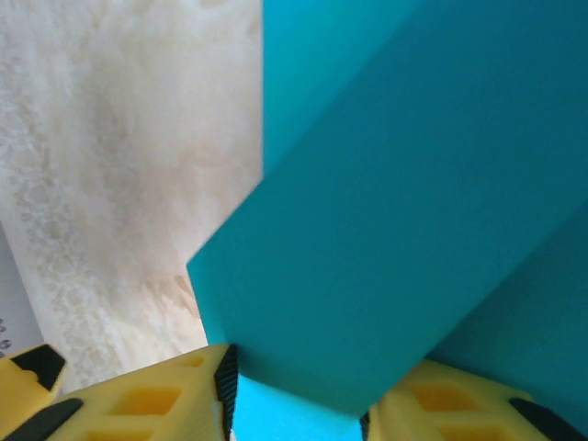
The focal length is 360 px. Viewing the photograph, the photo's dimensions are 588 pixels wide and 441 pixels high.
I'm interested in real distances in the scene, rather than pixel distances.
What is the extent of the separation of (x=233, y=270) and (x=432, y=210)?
0.158 feet

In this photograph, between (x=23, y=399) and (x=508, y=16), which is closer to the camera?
(x=508, y=16)

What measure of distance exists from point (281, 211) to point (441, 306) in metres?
0.035

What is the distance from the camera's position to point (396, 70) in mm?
61

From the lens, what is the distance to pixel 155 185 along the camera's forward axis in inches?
5.85

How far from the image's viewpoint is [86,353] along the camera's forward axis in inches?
13.59

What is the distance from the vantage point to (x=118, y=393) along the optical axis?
67 mm

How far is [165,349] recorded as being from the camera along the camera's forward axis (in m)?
0.195

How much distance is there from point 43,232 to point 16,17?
7.32 inches

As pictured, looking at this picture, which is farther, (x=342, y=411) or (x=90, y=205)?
(x=90, y=205)

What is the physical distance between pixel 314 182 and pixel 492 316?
0.042 metres

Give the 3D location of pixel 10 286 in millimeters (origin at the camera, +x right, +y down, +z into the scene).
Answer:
(-432, 94, 544)

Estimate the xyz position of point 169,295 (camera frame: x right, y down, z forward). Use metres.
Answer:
(-0.059, 0.033, 0.170)

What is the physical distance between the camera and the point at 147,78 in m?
0.131

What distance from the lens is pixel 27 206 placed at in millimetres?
345

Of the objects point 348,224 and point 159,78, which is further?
point 159,78

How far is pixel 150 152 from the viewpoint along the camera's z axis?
14.5 cm

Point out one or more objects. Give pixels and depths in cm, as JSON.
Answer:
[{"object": "paper", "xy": [395, 211], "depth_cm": 6.1}]
